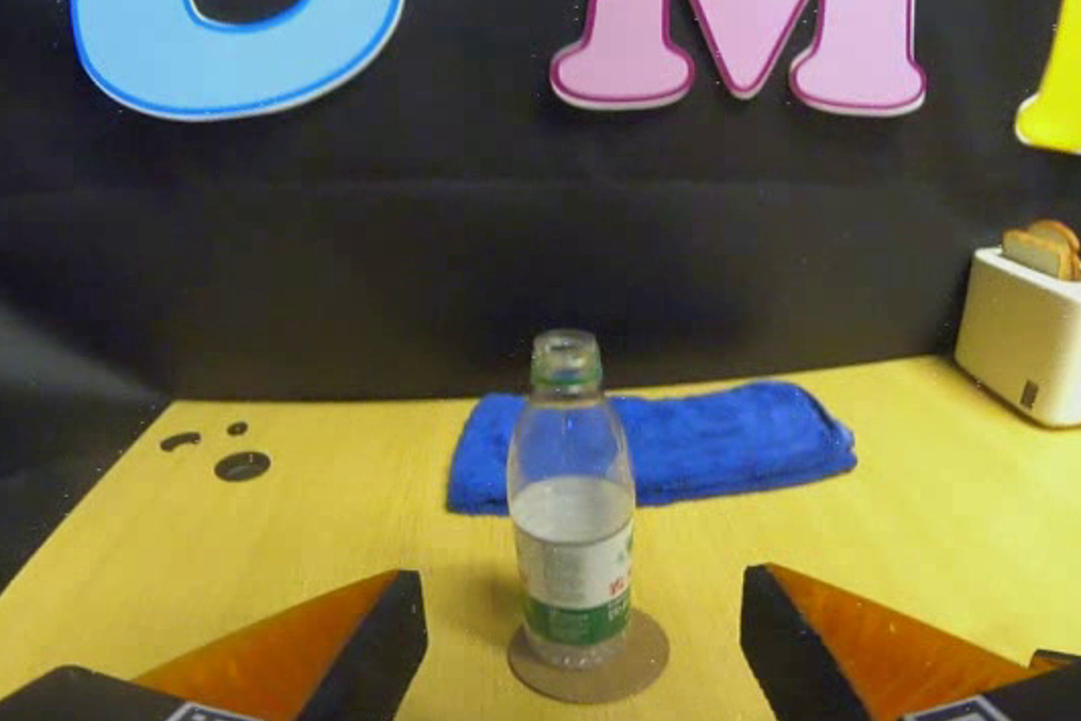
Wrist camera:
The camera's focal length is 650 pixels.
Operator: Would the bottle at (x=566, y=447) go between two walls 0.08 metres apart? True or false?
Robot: True.
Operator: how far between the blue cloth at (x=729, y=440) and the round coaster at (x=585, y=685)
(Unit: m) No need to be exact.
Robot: 0.28
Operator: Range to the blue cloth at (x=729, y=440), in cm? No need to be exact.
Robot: 53
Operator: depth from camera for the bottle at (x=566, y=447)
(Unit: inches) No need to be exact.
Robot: 11
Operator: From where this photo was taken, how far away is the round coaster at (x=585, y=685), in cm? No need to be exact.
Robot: 31
